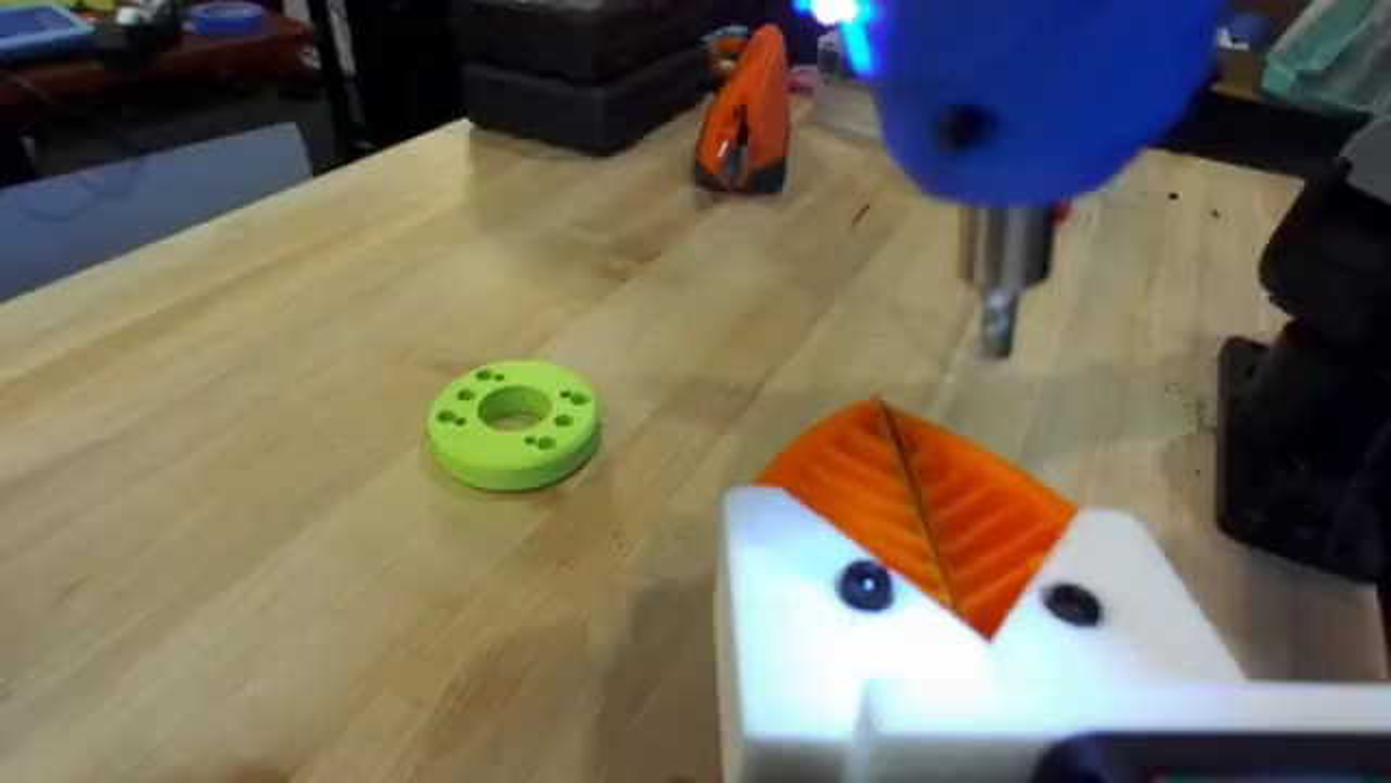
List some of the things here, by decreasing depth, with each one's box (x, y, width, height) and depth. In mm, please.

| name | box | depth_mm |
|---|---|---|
| black plastic case | [465, 46, 244, 111] | 721 |
| orange handheld tool | [693, 26, 98, 168] | 657 |
| green round disc | [428, 361, 172, 131] | 433 |
| black plastic stand | [1215, 165, 176, 418] | 405 |
| blue electric screwdriver | [795, 0, 429, 359] | 81 |

